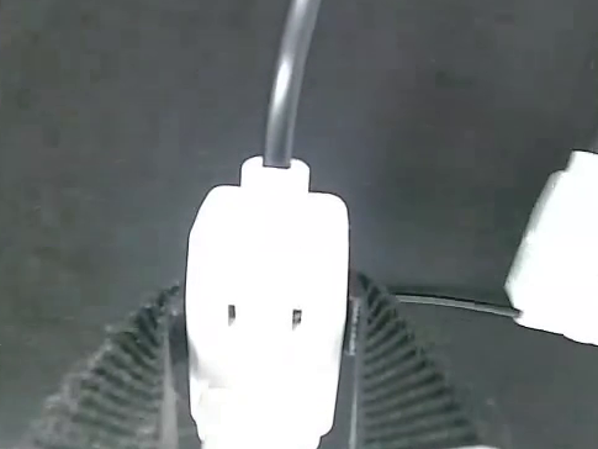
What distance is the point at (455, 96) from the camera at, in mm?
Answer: about 189 millimeters
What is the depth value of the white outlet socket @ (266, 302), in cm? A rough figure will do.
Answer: about 12 centimeters
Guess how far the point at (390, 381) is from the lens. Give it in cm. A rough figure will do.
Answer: about 10 centimeters
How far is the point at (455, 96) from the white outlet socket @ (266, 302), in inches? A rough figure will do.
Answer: about 4 inches
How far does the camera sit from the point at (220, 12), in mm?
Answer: about 176 millimeters
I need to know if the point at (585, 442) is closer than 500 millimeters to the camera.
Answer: yes
